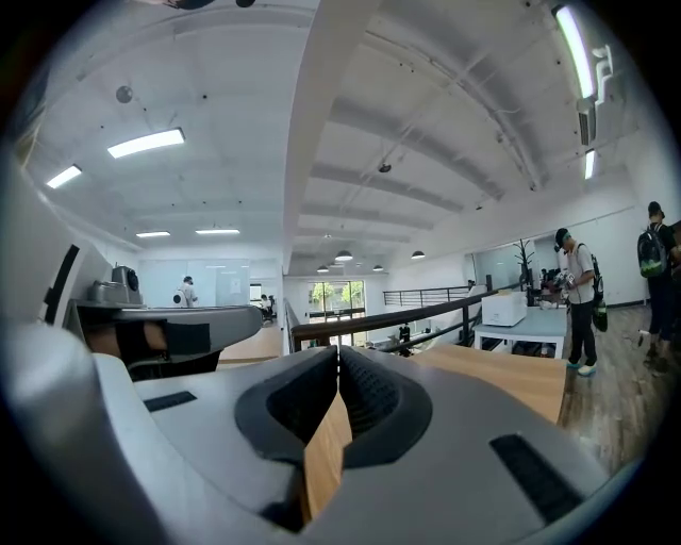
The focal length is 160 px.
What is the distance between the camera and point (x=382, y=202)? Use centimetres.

424.6

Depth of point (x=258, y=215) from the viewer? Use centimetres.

427.3

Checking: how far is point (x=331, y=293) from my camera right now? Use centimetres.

695.6

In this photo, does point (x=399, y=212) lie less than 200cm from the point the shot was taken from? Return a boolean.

false

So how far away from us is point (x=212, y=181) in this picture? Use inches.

104.6

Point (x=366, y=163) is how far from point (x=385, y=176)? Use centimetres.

62.2

